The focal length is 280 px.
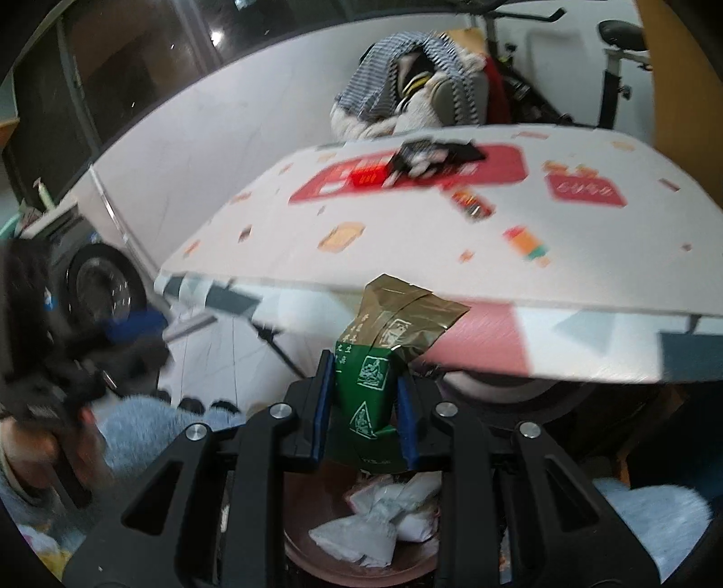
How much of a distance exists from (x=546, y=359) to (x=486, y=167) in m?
0.283

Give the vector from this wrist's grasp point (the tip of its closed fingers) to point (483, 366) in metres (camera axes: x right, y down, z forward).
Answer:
(0.072, 0.009, 0.023)

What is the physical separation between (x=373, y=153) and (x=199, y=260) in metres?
0.383

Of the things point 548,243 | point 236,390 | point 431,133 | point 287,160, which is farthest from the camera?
point 236,390

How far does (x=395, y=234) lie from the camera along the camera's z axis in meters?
0.264

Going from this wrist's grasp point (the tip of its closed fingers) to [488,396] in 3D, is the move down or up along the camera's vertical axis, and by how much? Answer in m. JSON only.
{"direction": "down", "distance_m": 0.133}

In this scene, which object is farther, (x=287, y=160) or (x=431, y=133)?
(x=287, y=160)

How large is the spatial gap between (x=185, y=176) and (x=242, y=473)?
1332 mm

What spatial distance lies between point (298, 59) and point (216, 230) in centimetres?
97.1

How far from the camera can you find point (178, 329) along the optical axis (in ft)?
3.839

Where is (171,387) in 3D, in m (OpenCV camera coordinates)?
(-0.812, 0.415, 0.933)

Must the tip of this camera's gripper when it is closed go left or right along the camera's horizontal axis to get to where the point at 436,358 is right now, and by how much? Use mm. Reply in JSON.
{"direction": "right", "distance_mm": 46}

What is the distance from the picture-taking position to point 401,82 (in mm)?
736

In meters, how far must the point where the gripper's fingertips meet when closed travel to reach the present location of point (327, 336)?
0.087

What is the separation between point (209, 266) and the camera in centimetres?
37.2

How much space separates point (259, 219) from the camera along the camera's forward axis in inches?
17.12

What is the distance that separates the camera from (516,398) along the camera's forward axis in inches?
14.56

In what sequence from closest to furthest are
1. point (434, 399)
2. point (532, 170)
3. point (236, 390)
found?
point (434, 399), point (532, 170), point (236, 390)

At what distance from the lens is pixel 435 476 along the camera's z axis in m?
0.332

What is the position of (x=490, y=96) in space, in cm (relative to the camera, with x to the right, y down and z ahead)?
(44.7, -67.3, 71.8)

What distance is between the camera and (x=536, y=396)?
363 mm

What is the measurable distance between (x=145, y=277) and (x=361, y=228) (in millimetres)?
1327

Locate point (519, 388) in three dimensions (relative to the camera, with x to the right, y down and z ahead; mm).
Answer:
(253, 157, 377)

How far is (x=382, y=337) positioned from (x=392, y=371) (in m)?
0.014

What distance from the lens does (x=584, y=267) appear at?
0.157 meters

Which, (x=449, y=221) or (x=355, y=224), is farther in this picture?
(x=355, y=224)

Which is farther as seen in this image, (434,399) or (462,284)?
(462,284)
